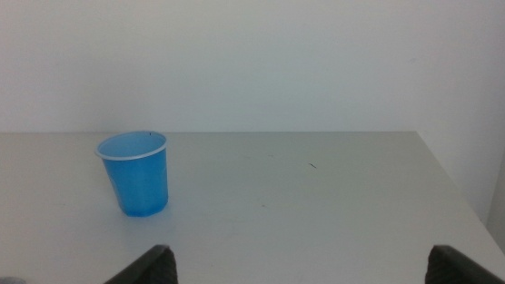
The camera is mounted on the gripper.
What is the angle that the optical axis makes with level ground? 23°
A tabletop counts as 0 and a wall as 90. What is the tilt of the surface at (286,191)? 0°
